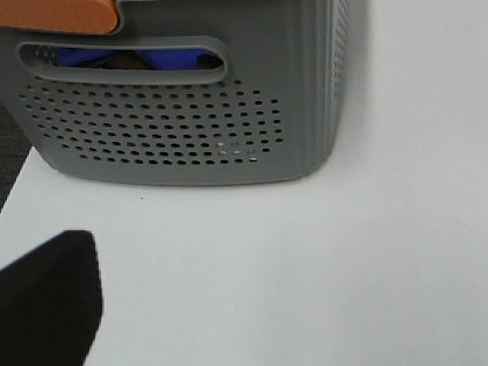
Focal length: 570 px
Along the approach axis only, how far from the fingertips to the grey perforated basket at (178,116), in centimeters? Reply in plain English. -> Counting only the direction the gripper points, the grey perforated basket at (178,116) is ahead of the jaw tips by 25.0 cm.
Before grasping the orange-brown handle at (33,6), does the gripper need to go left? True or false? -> true
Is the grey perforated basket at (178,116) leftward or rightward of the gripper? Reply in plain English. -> To reach the grey perforated basket at (178,116), the hand has to go left.
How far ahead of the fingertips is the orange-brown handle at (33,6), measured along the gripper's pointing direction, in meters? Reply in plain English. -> Depth-wise, along the approach, the orange-brown handle at (33,6) lies in front of the fingers by 0.198 m.
